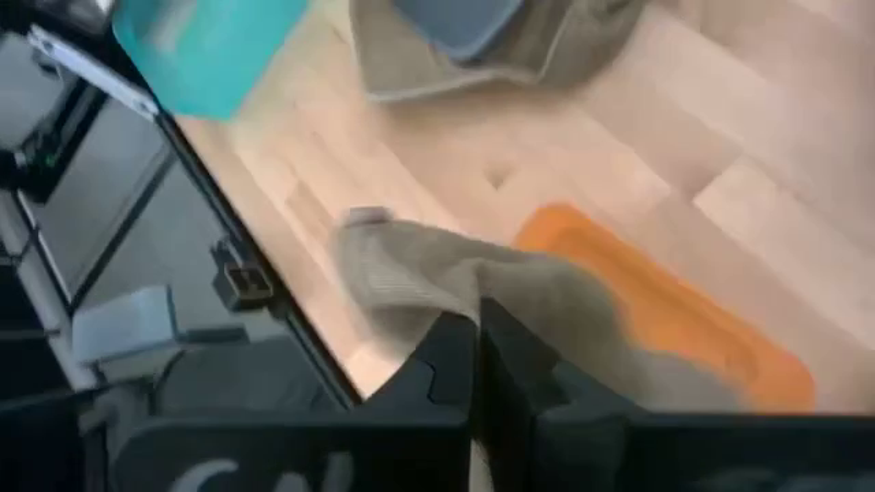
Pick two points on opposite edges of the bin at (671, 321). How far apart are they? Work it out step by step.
True size ≈ 5.6 cm
Edge pixels: (648, 347), (689, 285)
Size in pixels = √((689 − 648)² + (347 − 285)²) = 74 px
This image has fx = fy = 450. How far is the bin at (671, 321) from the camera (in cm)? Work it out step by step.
Distance from the camera = focal length × true size / size in pixels = 450 × 5.6 / 74 = 34.1 cm
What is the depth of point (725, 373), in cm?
31.9
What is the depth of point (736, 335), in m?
0.316
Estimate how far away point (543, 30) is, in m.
0.368
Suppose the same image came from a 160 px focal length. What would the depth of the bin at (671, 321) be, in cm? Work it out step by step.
Distance from the camera = focal length × true size / size in pixels = 160 × 5.6 / 74 = 12.1 cm
